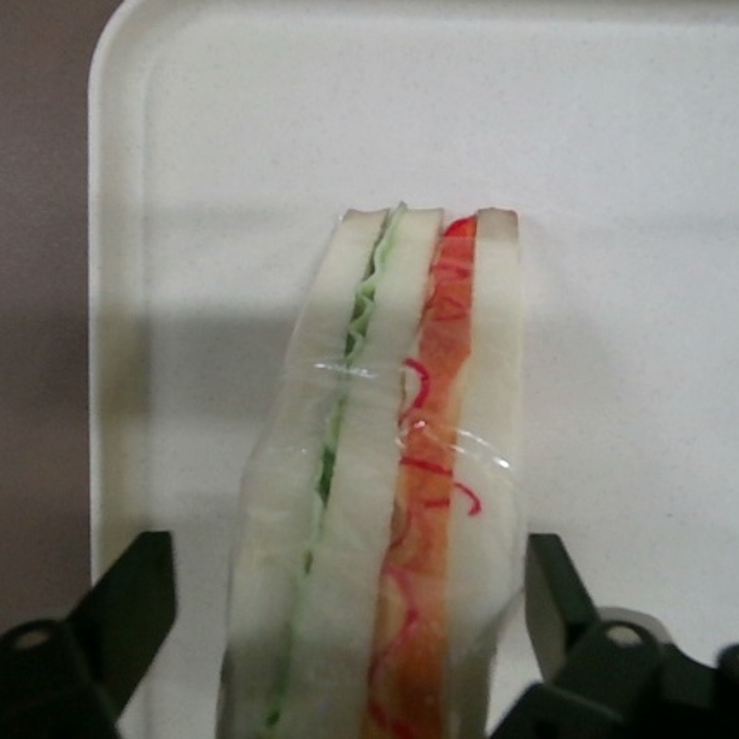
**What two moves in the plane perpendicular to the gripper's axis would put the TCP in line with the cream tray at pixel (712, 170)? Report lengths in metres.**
right: 0.096 metres, up: 0.093 metres

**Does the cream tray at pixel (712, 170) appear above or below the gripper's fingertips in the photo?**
above

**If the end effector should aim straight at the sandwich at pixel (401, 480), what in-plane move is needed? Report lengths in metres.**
right: 0.011 metres, up: 0.029 metres

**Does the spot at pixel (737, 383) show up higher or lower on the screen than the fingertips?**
higher

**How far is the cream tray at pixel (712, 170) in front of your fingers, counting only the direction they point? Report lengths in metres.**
0.034 metres

